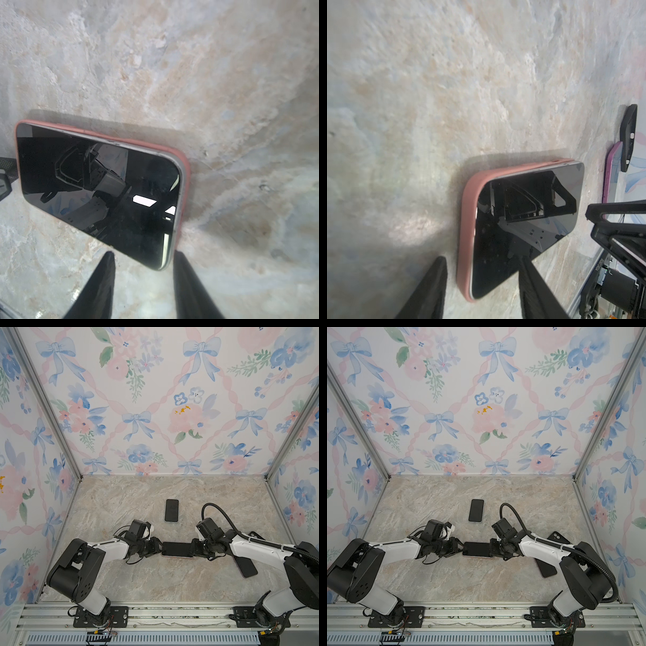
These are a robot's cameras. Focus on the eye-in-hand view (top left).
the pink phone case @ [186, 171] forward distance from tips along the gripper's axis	2.7 centimetres
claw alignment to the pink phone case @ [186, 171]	Right by 2.6 centimetres, up by 3.6 centimetres
